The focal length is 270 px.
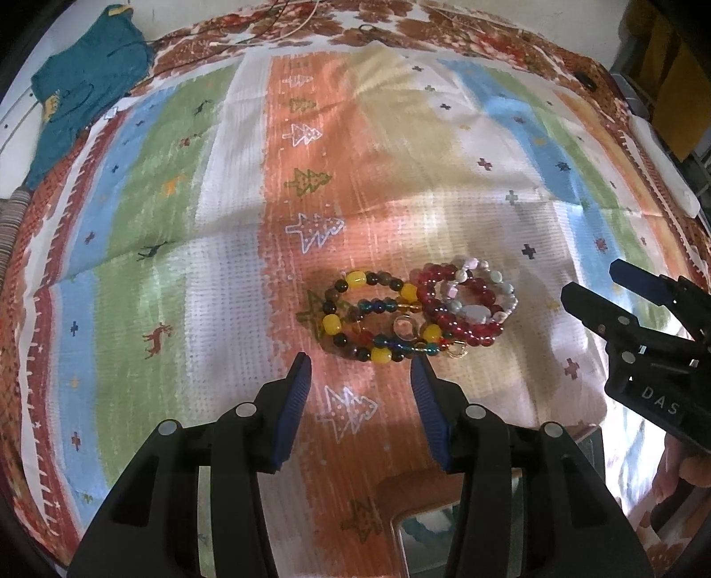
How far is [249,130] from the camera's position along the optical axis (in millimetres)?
248

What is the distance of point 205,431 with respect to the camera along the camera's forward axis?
2.73 inches

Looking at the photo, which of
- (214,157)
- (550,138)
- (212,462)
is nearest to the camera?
(212,462)

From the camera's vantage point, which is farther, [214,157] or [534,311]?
[214,157]

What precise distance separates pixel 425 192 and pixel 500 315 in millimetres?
119

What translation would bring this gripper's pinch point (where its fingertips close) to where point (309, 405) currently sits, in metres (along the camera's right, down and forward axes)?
(-0.032, 0.036, 0.031)

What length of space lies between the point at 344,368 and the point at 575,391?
0.20 metres

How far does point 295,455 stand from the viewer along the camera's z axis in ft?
0.48

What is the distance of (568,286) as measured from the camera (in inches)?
4.78

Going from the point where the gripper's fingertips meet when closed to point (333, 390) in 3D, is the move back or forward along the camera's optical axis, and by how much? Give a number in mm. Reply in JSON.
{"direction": "forward", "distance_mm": 39}

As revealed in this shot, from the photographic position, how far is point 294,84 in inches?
11.29

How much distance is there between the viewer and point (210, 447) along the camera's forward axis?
63mm

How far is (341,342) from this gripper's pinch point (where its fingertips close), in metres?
0.05

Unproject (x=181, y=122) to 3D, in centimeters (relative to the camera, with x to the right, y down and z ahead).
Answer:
(-24.2, -23.2, 25.7)

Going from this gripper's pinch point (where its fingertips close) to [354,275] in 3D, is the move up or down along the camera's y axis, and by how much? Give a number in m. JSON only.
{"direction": "up", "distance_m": 0.047}

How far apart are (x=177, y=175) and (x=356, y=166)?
0.19m

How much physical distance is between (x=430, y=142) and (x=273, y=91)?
221 mm

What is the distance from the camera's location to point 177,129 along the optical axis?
25.1cm

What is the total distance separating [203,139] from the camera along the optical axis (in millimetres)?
242

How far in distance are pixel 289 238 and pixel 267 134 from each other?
15.0cm

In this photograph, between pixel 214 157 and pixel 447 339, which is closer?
pixel 447 339

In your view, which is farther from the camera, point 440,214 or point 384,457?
point 440,214

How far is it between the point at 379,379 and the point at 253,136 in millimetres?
271

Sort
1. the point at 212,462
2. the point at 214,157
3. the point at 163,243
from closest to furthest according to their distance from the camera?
1. the point at 212,462
2. the point at 163,243
3. the point at 214,157

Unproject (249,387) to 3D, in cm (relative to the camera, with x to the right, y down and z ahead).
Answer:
(-7.2, 6.1, 16.1)

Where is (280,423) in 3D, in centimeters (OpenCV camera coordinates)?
(-2.5, 4.1, 7.6)

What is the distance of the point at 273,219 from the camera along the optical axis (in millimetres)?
200
